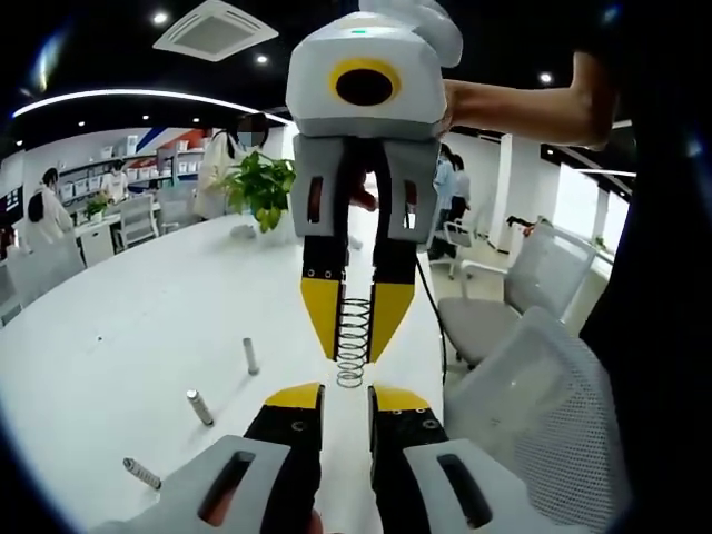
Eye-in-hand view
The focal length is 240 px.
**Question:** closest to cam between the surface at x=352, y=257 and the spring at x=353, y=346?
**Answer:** spring at x=353, y=346

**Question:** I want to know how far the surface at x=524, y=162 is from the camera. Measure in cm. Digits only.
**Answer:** 354.0

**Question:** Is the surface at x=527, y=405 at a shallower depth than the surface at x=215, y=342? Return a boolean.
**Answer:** true

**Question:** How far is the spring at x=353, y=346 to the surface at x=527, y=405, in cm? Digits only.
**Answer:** 22.3

